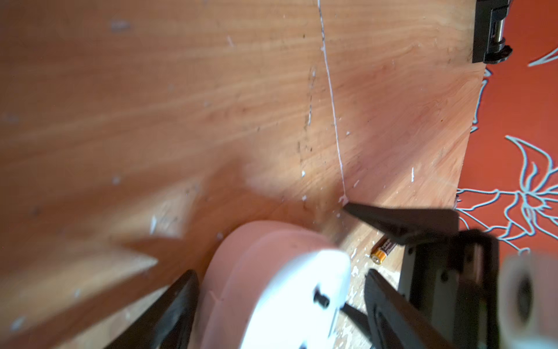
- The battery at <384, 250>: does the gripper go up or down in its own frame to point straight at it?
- down
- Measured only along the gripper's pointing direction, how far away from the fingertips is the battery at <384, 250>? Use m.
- about 0.122m
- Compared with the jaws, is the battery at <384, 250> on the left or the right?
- right
